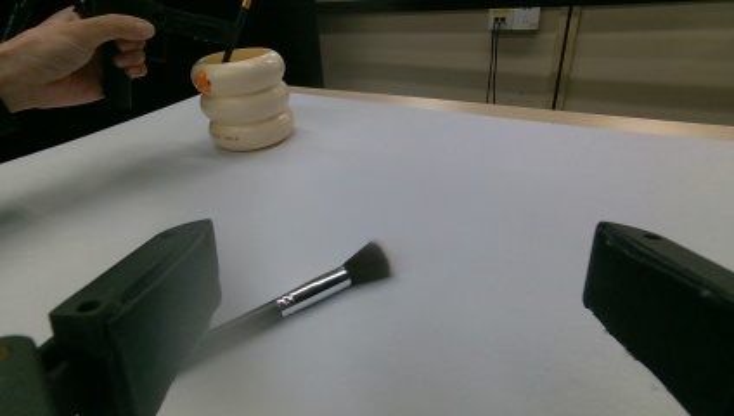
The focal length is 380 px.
How much further away from here is pixel (205,85) than pixel (471,295) in centimeters? A rough figure will do. Answer in a sentence.
=> Depth-wise, pixel (205,85) exceeds pixel (471,295) by 17 cm.
For this image, determine the depth of pixel (424,115). [centimeters] A rough figure will do. Answer in a sentence.
=> Along the camera's viewing axis, pixel (424,115) is 48 cm out.
Of pixel (251,243) and pixel (497,383), which one is farther from the camera? Answer in a sentence.
=> Given pixel (497,383) and pixel (251,243), the farther one from the lens is pixel (251,243).
